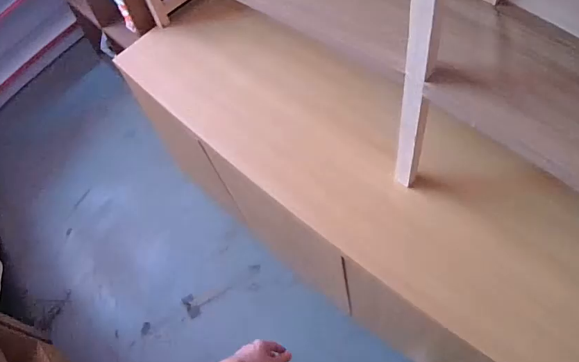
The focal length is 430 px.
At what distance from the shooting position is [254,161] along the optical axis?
1024 millimetres

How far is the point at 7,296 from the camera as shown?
1609mm

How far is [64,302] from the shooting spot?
5.754 ft

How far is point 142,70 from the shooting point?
50.90 inches

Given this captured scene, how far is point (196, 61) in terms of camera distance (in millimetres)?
1254

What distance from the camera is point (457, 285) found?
0.777 m

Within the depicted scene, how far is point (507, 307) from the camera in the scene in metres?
0.739

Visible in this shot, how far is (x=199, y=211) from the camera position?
2038 mm

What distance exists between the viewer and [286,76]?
44.48 inches
